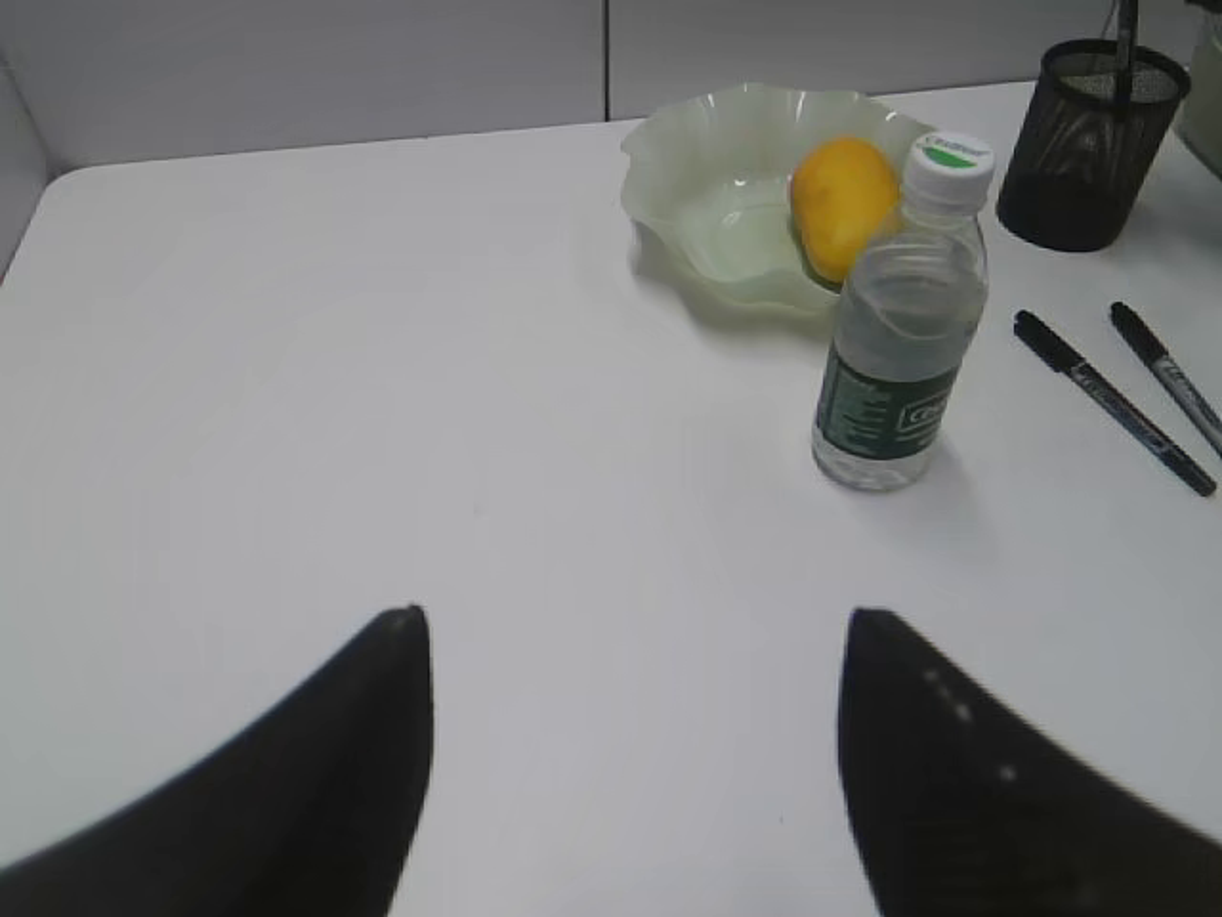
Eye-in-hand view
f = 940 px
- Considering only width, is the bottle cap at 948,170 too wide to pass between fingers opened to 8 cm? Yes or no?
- no
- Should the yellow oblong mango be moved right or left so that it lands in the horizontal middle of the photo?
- left
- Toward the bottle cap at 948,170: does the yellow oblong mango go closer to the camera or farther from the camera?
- closer
